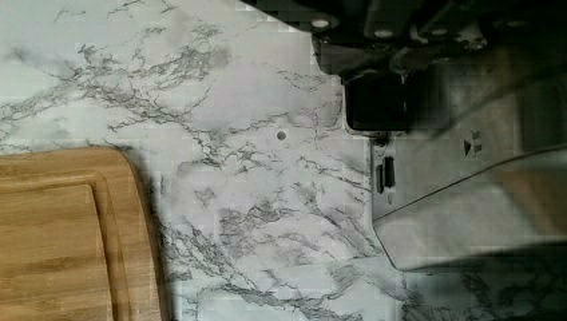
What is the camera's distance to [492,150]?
12.4 centimetres

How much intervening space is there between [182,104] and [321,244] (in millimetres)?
132

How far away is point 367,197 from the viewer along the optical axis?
0.894 feet

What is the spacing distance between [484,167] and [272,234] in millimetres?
160

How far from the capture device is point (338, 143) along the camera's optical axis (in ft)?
0.922

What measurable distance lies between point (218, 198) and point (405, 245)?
0.122 m

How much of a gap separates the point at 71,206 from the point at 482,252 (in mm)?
219

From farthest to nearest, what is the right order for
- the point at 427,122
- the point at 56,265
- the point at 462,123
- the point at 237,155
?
the point at 237,155 > the point at 56,265 > the point at 427,122 > the point at 462,123

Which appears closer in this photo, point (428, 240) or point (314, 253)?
point (428, 240)

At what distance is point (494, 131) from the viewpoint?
124 millimetres

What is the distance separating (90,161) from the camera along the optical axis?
0.822 ft

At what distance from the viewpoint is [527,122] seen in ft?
0.377

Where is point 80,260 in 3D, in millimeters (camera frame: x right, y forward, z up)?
(-119, 236, -59)

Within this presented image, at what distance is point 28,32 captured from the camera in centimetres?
29.3

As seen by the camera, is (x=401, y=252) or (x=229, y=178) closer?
(x=401, y=252)

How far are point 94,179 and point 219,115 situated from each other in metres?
0.088

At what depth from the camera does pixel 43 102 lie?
279mm

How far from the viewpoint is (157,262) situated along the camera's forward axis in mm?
244

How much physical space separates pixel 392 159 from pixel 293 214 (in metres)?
0.086

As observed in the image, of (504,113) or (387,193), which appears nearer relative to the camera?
(504,113)

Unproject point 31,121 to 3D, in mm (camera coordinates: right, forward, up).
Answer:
(-172, 275, 23)

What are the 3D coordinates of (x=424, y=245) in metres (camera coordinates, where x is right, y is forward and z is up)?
(0.060, 0.185, -0.040)

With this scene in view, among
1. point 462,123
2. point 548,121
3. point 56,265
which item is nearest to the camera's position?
point 548,121
